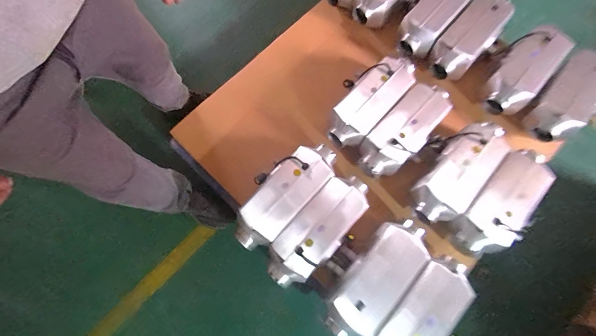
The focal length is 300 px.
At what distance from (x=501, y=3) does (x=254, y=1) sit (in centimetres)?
120.3

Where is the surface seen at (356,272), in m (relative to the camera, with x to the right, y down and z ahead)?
(0.164, 0.296, 0.848)

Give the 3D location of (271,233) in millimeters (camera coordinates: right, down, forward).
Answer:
(-75, 187, 860)

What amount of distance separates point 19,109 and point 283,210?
1.993 ft

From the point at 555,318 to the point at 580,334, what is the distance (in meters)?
0.071

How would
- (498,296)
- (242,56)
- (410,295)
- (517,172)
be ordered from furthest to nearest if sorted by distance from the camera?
(242,56), (498,296), (517,172), (410,295)

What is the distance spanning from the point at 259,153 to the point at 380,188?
1.411 ft

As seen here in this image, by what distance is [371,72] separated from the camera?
0.999 meters

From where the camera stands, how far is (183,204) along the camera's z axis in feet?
3.468

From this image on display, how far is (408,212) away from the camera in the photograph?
0.966 metres

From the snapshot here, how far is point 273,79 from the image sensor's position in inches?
48.17

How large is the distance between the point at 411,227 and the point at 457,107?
534 mm

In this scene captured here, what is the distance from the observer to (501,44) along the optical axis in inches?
42.64

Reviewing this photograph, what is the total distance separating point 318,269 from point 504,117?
842 mm

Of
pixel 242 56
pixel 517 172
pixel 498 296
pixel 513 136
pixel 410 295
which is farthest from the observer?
pixel 242 56

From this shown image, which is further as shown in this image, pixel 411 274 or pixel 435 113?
pixel 435 113

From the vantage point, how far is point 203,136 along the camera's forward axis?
3.536 ft

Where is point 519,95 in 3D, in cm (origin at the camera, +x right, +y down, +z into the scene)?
(72.1, -23.5, 97.7)

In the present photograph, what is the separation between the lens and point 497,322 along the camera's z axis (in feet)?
3.737

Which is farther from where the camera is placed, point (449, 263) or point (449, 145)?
point (449, 145)

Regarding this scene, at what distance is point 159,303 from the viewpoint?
1139mm

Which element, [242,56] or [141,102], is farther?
[242,56]

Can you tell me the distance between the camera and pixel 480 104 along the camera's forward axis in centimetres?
107.3
